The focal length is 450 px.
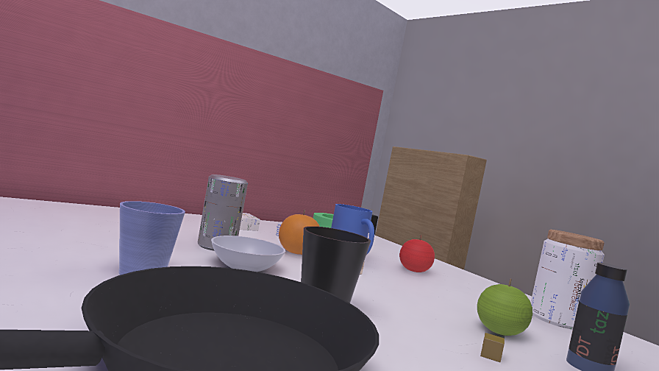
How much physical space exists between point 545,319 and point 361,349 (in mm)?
434

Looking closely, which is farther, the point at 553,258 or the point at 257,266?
the point at 553,258

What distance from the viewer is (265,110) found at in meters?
1.129

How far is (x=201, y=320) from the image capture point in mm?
441

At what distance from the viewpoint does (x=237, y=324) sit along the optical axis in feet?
1.466

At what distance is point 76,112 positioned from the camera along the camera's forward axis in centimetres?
91.1

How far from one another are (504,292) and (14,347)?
51.6cm

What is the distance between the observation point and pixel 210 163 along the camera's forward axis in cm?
107.4

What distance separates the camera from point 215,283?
480 millimetres

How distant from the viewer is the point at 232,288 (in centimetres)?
48.4

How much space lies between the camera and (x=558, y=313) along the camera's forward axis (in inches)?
26.42

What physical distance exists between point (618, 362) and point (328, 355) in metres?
0.399

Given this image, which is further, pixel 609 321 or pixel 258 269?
pixel 258 269

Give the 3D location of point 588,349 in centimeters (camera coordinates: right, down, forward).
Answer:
(29.4, 18.6, 50.7)

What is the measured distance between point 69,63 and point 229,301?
2.264 ft

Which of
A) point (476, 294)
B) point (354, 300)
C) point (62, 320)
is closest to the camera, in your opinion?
point (62, 320)

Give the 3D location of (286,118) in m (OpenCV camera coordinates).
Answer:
(-0.112, -0.175, 1.164)
